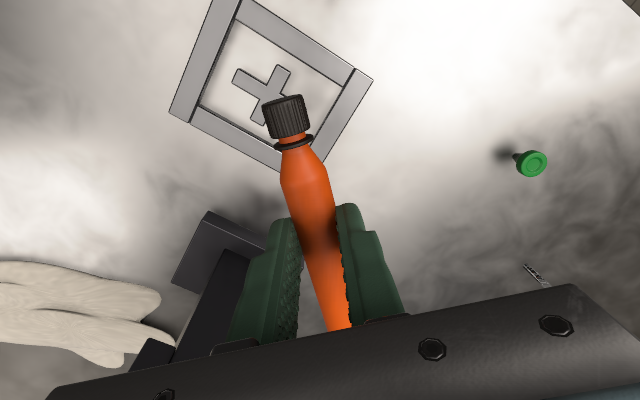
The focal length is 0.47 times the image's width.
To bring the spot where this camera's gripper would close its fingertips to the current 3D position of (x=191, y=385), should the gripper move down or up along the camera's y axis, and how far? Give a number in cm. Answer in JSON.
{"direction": "down", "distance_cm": 2.2}

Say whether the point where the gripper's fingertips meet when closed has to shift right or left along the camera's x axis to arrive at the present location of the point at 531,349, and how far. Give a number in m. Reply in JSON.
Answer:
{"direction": "right", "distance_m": 0.035}

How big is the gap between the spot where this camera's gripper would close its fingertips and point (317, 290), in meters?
0.033

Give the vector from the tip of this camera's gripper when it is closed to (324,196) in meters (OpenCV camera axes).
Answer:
(0.003, -0.015, -0.013)

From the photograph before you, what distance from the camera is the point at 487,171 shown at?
354mm

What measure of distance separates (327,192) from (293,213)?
18 mm

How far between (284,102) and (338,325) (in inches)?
4.55

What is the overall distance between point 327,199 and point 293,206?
15 mm

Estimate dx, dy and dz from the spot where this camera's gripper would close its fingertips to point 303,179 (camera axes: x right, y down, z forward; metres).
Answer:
(-0.006, -0.023, -0.019)

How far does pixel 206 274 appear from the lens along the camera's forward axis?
373mm

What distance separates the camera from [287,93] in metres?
0.316

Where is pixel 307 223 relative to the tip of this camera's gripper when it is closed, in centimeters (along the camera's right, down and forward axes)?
(-0.5, -0.3, -1.1)

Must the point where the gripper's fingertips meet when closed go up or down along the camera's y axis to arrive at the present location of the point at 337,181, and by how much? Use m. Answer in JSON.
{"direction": "up", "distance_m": 0.035}

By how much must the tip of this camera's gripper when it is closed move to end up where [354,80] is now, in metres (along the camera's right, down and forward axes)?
(0.034, -0.129, 0.149)

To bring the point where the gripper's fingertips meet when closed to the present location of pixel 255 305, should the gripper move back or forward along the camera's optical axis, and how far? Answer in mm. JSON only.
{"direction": "back", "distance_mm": 57}

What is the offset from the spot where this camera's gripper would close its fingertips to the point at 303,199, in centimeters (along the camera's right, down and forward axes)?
(-0.6, -1.4, -1.6)

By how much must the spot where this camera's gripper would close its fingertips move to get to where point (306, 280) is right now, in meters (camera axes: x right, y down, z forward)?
(-0.017, 0.091, 0.258)

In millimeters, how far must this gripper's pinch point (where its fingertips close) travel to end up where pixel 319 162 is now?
34

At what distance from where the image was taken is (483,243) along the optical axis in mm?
392

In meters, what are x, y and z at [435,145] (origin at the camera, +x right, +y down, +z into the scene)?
(0.125, -0.059, 0.341)
